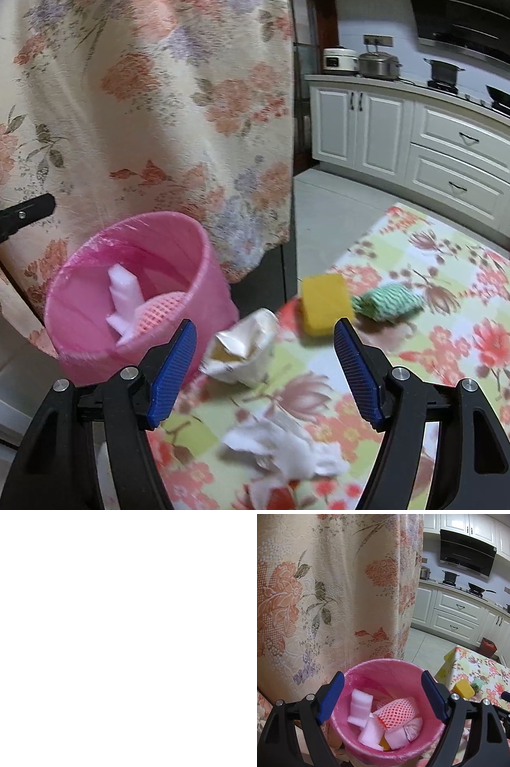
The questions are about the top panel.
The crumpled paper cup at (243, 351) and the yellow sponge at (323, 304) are 9.8 centimeters apart.
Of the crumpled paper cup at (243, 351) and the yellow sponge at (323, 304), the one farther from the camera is the yellow sponge.
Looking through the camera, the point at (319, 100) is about 151.1 centimeters away.
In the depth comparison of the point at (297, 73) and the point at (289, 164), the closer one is the point at (289, 164).
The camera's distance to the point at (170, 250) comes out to 37.8 centimeters.
